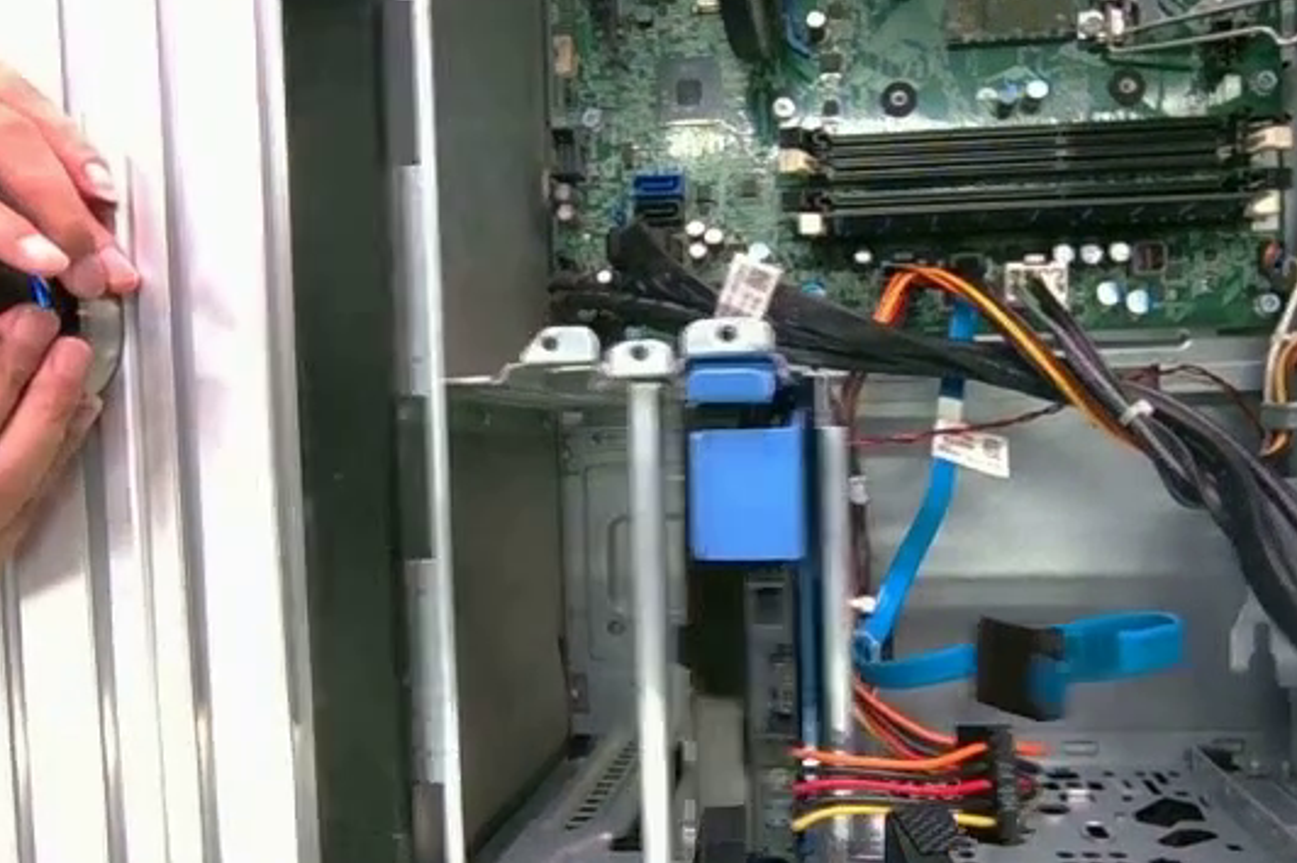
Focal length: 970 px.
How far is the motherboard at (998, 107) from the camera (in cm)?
32.4
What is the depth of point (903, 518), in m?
0.348
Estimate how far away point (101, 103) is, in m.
0.373
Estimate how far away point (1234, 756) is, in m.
0.333
